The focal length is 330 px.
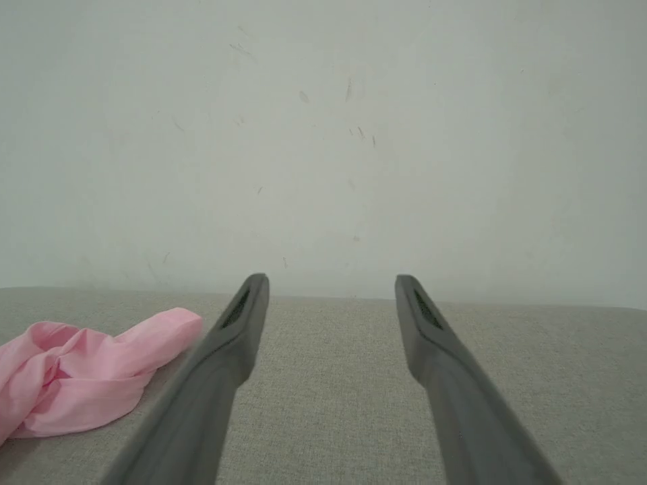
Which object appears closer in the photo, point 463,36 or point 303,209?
point 463,36

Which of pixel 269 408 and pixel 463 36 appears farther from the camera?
pixel 463 36

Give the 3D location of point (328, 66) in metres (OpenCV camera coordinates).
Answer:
(0.006, -0.239, 0.449)

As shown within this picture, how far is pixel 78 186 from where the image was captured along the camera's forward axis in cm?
59.0

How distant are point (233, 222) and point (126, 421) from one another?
352mm

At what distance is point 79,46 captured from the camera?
1.605 feet

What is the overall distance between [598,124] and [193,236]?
638 mm

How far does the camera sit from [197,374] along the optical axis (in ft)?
0.245

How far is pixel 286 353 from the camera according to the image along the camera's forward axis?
1.107 ft

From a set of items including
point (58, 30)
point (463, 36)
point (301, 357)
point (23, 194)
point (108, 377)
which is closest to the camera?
point (108, 377)

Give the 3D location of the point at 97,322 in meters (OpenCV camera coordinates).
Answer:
(-0.277, 0.099, 0.411)

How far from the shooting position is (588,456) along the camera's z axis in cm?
22.1

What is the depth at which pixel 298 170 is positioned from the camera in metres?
0.515

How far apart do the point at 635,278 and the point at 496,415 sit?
63.7 cm

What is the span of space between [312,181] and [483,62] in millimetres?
281

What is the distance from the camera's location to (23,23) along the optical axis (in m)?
0.487

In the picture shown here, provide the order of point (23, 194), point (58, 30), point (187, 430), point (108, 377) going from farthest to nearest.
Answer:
1. point (23, 194)
2. point (58, 30)
3. point (108, 377)
4. point (187, 430)

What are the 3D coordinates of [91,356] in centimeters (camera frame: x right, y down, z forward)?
(-20.0, 9.9, 28.8)

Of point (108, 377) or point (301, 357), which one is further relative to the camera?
point (301, 357)

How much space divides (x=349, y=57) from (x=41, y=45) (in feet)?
1.542

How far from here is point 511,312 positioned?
40.6cm

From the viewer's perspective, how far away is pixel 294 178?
0.521 m

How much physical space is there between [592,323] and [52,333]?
57.3 centimetres
